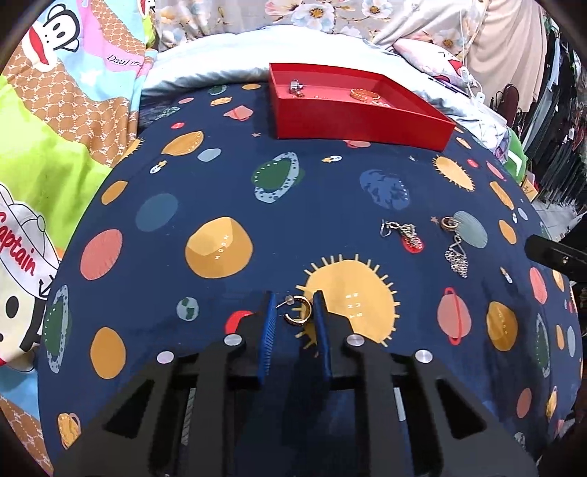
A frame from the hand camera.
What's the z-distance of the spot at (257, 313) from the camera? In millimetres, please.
99 mm
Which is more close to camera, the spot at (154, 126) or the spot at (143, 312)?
the spot at (143, 312)
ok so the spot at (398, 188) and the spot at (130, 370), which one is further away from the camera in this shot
the spot at (398, 188)
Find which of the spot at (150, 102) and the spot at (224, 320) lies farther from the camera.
the spot at (150, 102)
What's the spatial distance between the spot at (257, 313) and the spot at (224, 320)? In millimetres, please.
32 mm
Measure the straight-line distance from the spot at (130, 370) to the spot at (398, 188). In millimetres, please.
258 mm
